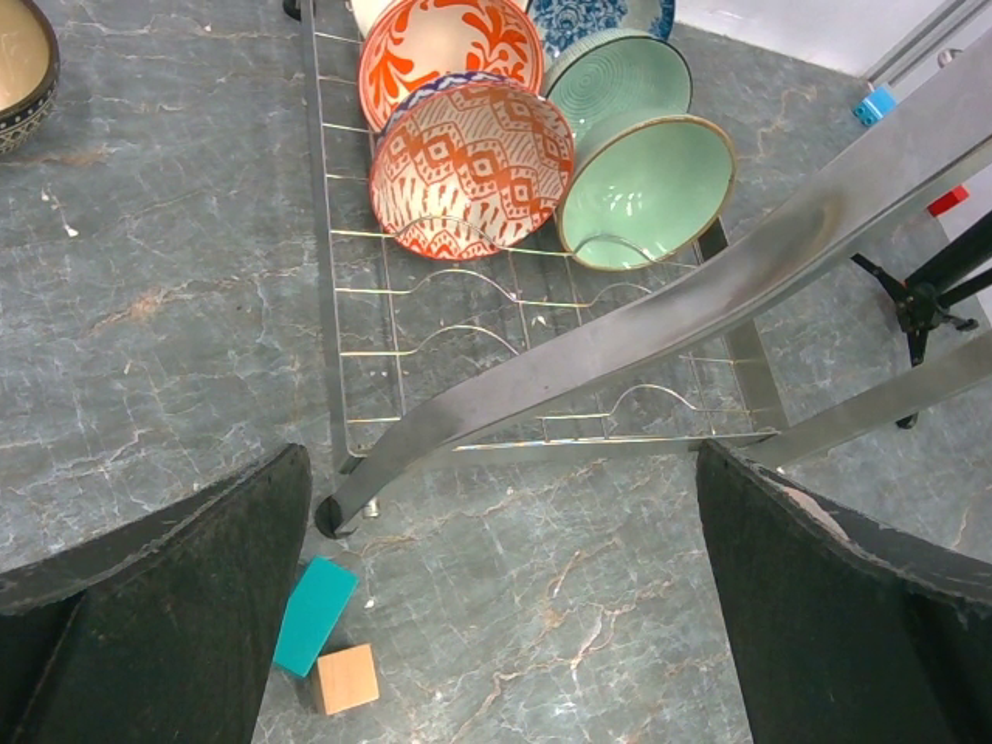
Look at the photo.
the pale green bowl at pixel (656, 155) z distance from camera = 41.5 cm
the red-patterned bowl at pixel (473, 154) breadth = 11.6 cm
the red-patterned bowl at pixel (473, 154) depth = 40.4 cm
